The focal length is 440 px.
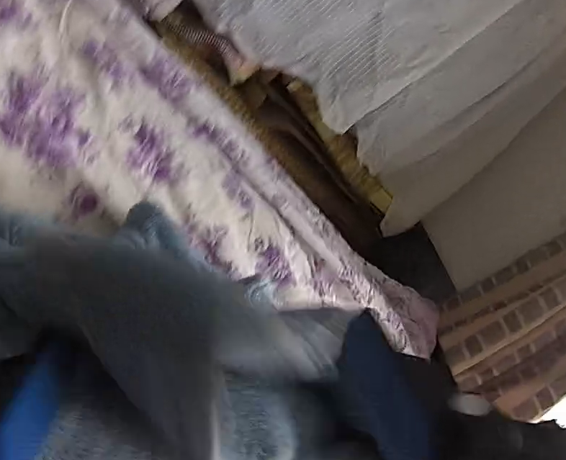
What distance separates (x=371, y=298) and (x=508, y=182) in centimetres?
58.1

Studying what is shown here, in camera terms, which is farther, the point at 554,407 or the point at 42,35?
the point at 554,407

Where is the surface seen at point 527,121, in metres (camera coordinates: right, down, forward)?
(0.584, -0.240, 0.907)

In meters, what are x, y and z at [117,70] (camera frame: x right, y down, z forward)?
(-0.118, -0.115, 0.289)

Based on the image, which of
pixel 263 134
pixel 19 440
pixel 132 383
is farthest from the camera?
pixel 263 134

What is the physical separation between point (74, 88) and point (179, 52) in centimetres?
27.1

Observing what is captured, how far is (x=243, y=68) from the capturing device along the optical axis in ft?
1.817

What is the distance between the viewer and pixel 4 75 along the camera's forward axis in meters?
0.201

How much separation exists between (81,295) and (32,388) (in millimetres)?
32

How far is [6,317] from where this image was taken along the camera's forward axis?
107 mm

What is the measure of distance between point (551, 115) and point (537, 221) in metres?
0.258

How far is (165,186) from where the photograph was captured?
31.4cm

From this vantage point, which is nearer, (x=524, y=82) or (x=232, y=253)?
(x=232, y=253)

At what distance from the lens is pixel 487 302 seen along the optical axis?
84.5 centimetres

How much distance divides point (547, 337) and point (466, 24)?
0.585 metres

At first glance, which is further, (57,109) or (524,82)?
(524,82)

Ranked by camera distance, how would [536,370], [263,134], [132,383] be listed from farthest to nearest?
[536,370] → [263,134] → [132,383]

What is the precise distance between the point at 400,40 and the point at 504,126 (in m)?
0.463

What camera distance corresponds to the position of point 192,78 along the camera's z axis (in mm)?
370

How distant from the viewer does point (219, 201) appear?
1.171 ft

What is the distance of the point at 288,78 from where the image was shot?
1.930ft

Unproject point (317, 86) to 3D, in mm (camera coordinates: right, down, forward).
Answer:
(50, -191, 574)

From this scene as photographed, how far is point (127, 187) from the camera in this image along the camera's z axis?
277mm
